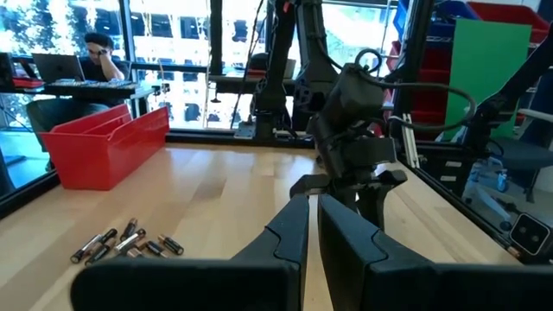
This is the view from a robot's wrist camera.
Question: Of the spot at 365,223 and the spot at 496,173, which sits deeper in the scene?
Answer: the spot at 496,173

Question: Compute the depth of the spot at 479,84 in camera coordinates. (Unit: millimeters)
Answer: 2071 millimetres

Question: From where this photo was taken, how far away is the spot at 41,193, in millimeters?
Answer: 465 millimetres

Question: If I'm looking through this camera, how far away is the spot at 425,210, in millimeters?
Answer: 492 millimetres

